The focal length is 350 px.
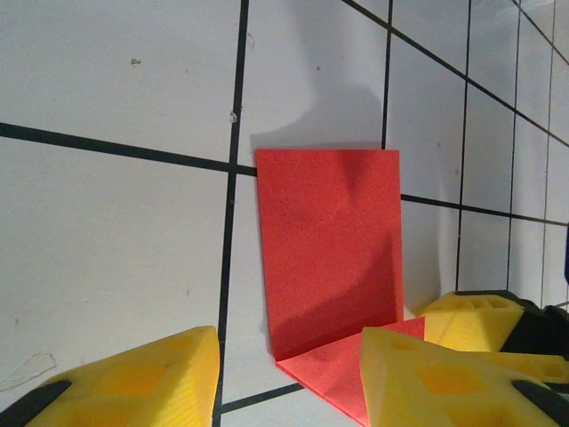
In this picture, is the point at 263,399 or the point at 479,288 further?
the point at 479,288

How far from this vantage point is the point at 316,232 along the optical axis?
0.577 feet

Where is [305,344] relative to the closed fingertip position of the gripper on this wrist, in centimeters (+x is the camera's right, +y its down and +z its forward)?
(1.0, 2.9, 7.8)

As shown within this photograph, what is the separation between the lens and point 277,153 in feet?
0.53

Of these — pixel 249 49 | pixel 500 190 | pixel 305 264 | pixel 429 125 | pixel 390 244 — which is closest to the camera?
pixel 249 49

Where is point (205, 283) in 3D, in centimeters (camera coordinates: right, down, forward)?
(-3.1, 2.7, 14.0)

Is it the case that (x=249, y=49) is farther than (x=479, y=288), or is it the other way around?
(x=479, y=288)

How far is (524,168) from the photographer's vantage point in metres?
0.35

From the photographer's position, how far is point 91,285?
11.5 cm

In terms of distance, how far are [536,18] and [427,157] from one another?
0.26 m

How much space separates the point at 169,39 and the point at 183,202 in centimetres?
6.0

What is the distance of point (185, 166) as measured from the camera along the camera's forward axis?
134 millimetres

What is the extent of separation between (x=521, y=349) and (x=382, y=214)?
0.396 ft

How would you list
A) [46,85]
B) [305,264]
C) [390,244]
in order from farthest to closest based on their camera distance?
1. [390,244]
2. [305,264]
3. [46,85]

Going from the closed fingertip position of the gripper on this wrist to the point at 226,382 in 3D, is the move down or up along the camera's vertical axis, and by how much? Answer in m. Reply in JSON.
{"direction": "down", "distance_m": 0.035}

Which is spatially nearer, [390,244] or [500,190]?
[390,244]

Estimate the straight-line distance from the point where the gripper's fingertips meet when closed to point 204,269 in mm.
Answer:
57

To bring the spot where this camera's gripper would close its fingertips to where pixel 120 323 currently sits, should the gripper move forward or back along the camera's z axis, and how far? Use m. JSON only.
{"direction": "forward", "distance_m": 0.027}

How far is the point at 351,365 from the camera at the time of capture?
19.0cm

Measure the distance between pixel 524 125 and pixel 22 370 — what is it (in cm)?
42.6

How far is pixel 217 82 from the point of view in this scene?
141 millimetres

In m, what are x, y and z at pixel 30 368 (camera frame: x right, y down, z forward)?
(-0.076, 0.046, 0.105)

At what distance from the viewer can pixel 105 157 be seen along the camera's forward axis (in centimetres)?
11.7

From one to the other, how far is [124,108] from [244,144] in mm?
49

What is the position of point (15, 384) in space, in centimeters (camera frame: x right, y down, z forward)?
(-7.9, 5.0, 10.3)

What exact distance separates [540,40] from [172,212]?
43.5cm

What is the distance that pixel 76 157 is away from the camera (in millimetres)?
111
